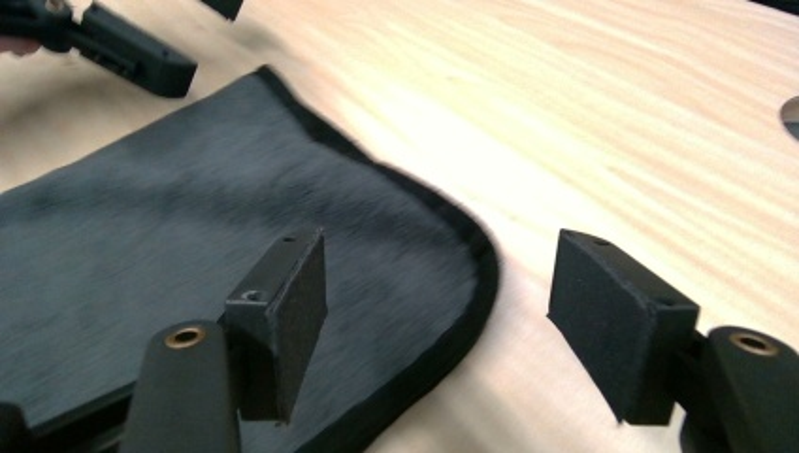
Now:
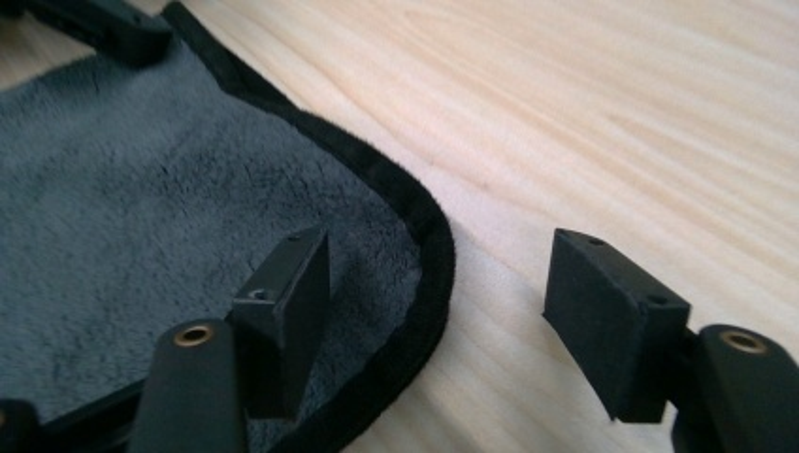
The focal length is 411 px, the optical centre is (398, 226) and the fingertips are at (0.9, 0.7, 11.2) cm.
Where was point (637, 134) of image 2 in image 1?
[630, 182]
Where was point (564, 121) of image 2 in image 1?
[573, 169]
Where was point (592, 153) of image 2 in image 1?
[596, 195]
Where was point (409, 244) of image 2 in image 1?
[469, 260]
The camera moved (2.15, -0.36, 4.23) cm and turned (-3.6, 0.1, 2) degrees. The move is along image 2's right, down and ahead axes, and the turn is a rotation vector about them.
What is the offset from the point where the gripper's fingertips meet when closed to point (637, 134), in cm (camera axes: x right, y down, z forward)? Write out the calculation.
Match in image 1: (630, 182)
Lens distortion: small
Without the rotation = (630, 182) rotated by (3.6, -0.1, -2) degrees = (629, 148)
Shift in y = 148 − 134 = 14 px
Pixels from centre = 148 − 226 = -78 px
Depth = (focal length × move down − pixels from centre × move ahead) ÷ shift = (411 × (-0.36) − (-78) × 4.23) ÷ 14 = (-147.96 − (-329.94)) ÷ 14 = 181.98 ÷ 14 = 13.0 cm
Right of the camera = (x − centre x) × depth ÷ focal length = (637 − 398) × 13.0 ÷ 411 = 7.6 cm
Down from the camera = (y − centre y) × depth ÷ focal length = (134 − 226) × 13.0 ÷ 411 = -2.9 cm
Offset = (right, down, depth) − fingertips = (7.6, -2.9, 13.0) − (0.9, 0.7, 11.2) = (6.7, -3.6, 1.8) cm
Between the fingers? no
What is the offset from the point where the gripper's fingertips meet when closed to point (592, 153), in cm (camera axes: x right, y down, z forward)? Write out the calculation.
Match in image 1: (596, 195)
Lens distortion: small
Without the rotation = (596, 195) rotated by (3.6, -0.1, -2) degrees = (595, 162)
Shift in y = 162 − 153 = 9 px, too small to triangulate
Estimated depth ≈ 13.6 cm
Right of the camera = (x − centre x) × depth ÷ focal length = (592 − 398) × 13.6 ÷ 411 = 6.4 cm
Down from the camera = (y − centre y) × depth ÷ focal length = (153 − 226) × 13.6 ÷ 411 = -2.4 cm
Offset = (right, down, depth) − fingertips = (6.4, -2.4, 13.6) − (0.9, 0.7, 11.2) = (5.5, -3.1, 2.4) cm
Between the fingers? no
